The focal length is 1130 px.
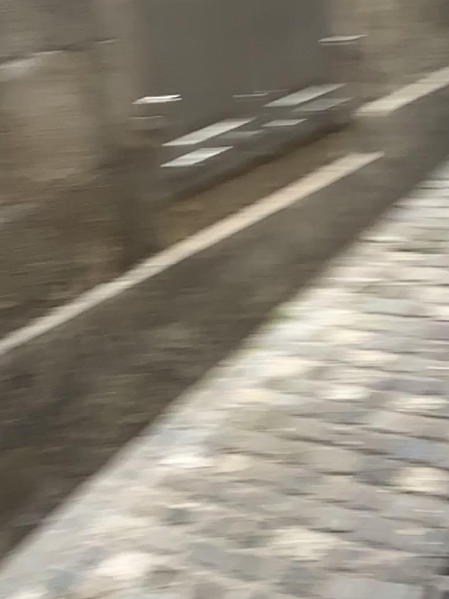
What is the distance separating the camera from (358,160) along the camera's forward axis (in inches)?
163

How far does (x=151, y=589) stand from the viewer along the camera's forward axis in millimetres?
2396

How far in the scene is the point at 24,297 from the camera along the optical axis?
2.61 meters

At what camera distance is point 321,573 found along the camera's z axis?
7.84 feet

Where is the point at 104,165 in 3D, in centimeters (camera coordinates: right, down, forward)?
(-30, -34, 285)

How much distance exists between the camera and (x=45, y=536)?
2.62m

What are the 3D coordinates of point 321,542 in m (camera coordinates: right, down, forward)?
(0.21, 0.53, 2.49)

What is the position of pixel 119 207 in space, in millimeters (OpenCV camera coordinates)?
(-271, -238, 2920)

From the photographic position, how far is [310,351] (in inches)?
130

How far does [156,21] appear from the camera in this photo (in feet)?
9.89

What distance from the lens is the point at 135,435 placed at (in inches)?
116

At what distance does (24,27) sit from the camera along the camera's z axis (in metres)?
2.56
